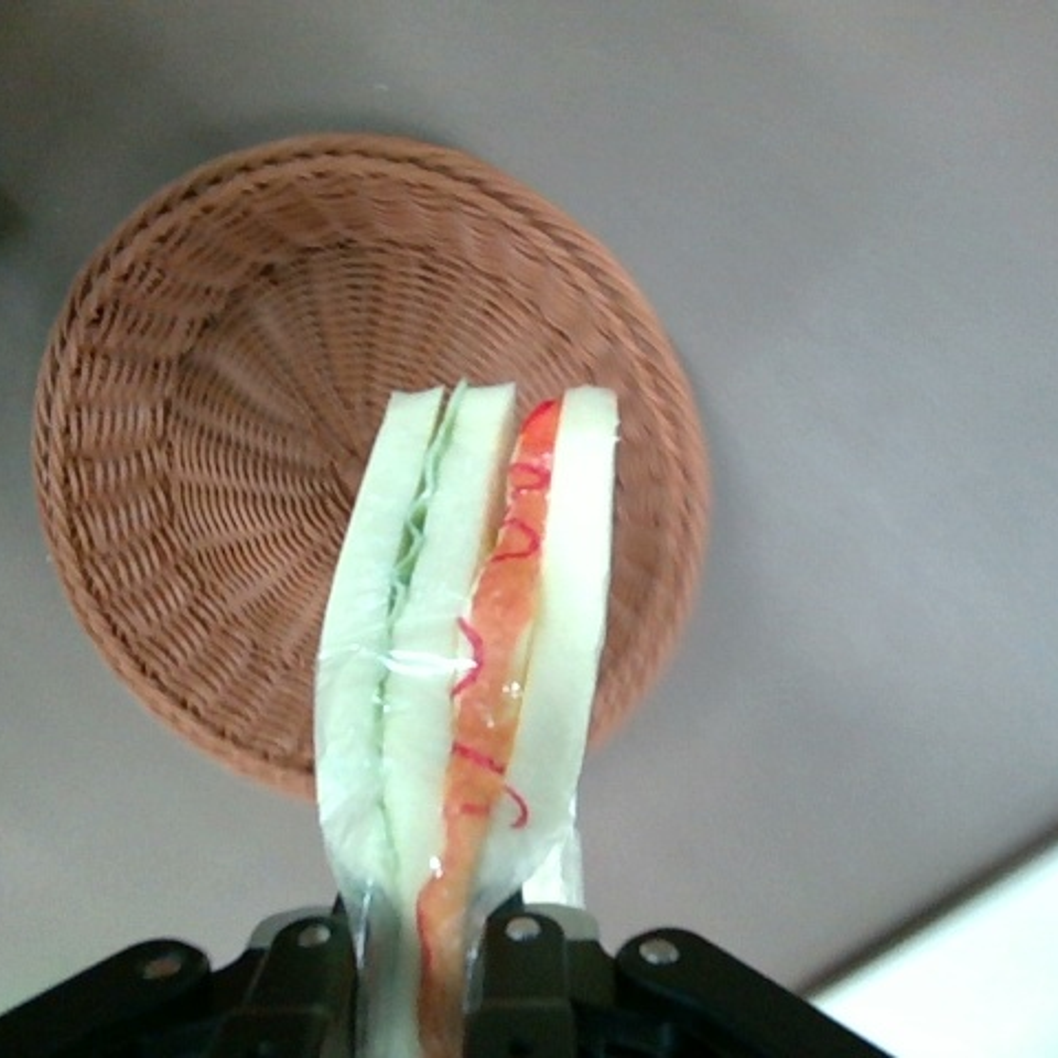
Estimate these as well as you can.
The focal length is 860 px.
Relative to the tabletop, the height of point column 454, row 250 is 0.016 meters.
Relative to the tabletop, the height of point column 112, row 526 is 0.033 meters.
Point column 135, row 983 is 0.321 meters above the tabletop.
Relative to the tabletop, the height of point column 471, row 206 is 0.053 meters.
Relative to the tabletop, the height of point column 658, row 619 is 0.054 meters.
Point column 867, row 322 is 0.000 meters above the tabletop.
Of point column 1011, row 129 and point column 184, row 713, point column 184, row 713 is higher.
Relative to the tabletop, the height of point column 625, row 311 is 0.054 meters.
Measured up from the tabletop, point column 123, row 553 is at 0.032 meters.
